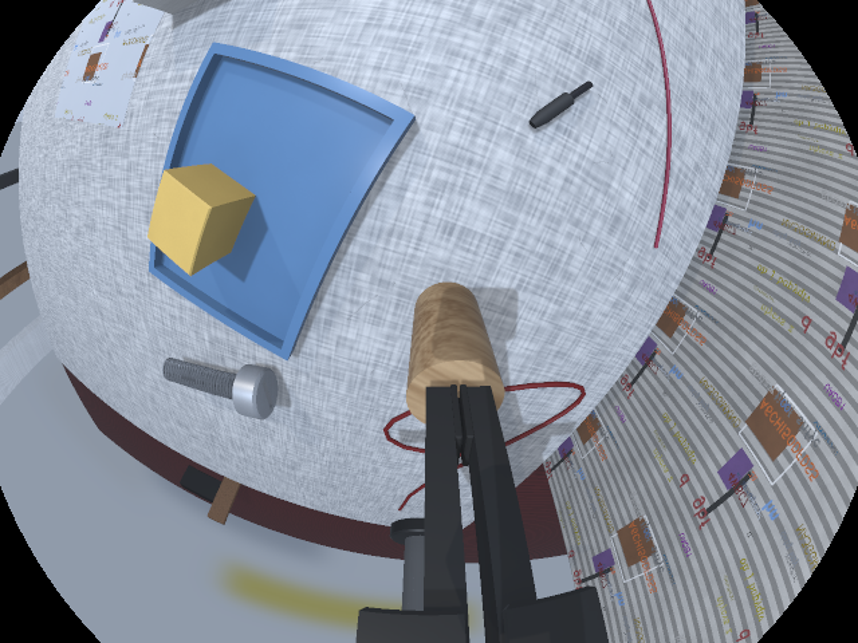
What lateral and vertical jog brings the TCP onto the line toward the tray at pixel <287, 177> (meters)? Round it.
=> left: 0.08, up: 0.08
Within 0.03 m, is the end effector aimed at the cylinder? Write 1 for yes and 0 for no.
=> 1
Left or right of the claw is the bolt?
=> left
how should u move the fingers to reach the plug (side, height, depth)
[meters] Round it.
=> right: 0.05, up: 0.11, forward: 0.06
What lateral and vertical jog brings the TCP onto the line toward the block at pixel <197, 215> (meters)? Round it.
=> left: 0.11, up: 0.07
